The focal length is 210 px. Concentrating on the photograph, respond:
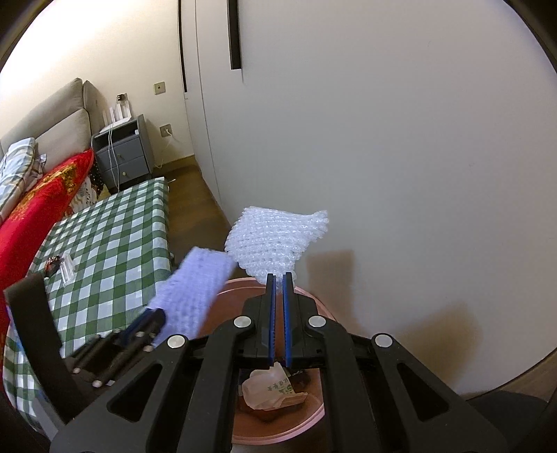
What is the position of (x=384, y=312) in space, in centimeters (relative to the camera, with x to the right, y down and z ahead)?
(10.1, 8.0, 17.6)

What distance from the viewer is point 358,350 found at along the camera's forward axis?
6.8 centimetres

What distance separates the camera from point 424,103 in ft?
0.274

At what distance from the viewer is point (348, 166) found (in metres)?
0.163

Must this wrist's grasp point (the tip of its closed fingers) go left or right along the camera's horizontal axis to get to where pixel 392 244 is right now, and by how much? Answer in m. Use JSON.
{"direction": "right", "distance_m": 0.086}

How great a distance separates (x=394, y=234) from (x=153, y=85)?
5.583 ft

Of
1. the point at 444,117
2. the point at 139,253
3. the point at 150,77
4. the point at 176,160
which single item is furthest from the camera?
the point at 176,160

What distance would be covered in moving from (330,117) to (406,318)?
0.184 meters

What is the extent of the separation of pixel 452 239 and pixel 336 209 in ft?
0.379

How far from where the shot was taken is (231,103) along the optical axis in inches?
14.21

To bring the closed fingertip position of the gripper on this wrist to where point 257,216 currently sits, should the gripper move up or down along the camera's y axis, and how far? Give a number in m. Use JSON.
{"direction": "up", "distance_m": 0.047}

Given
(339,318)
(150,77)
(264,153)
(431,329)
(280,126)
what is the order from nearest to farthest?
(431,329)
(280,126)
(339,318)
(264,153)
(150,77)

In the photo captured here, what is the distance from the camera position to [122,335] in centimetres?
13.1

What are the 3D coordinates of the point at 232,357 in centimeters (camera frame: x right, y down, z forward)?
(-1.5, 4.3, 6.0)

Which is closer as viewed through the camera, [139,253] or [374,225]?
[374,225]

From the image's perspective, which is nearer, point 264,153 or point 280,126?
point 280,126

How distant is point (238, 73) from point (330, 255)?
31.7 centimetres

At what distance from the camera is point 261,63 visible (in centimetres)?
21.3

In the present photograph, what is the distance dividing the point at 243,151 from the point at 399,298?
36.1cm

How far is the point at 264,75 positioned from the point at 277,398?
0.502 meters

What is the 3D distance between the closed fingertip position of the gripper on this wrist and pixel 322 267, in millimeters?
144

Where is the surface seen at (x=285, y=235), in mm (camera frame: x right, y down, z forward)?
(5, 5, 155)

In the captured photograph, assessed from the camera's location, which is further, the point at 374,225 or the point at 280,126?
the point at 280,126

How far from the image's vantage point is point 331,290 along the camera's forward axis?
0.259 m

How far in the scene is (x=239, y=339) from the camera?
0.072 m

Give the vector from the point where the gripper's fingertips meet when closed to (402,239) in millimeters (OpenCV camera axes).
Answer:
(89, -29, 8)

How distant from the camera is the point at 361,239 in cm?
17.9
